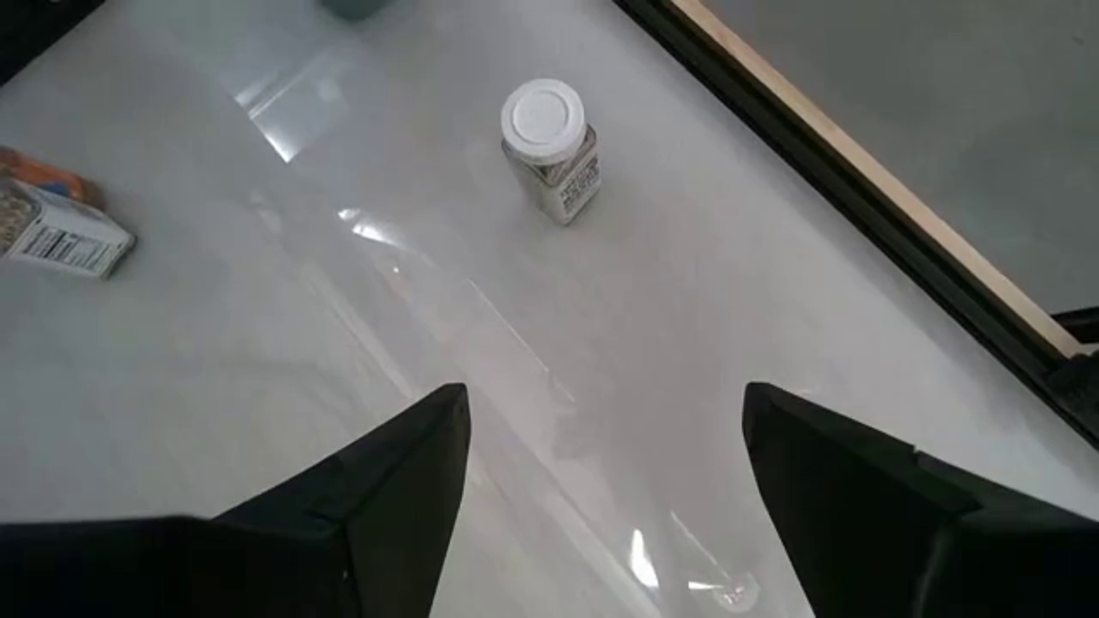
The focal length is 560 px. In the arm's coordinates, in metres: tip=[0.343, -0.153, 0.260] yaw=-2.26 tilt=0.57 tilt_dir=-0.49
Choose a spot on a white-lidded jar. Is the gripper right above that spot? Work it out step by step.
White-lidded jar: at (550, 151)
Spot straight below the gripper: (627, 418)
Error right in the image ≈ -0.037 m
Error up in the image ≈ 0.136 m
Image right, in the arm's axes = (cos(yaw), sin(yaw)) = (cos(-2.26), sin(-2.26)) = (-0.636, -0.772)
Image up, in the arm's axes = (-sin(yaw), cos(yaw)) = (0.772, -0.636)
Move = error right * image right + error up * image up = -0.037 * (-0.636, -0.772) + 0.136 * (0.772, -0.636) = (0.129, -0.058) m
New position = tip + move = (0.343, -0.153) + (0.129, -0.058) = (0.472, -0.211) m
Distance to move = sqrt(0.129^2 + (-0.058)^2) = 0.141 m
Lined up (within 0.02 m)? 0.141 >= 0.02, so no
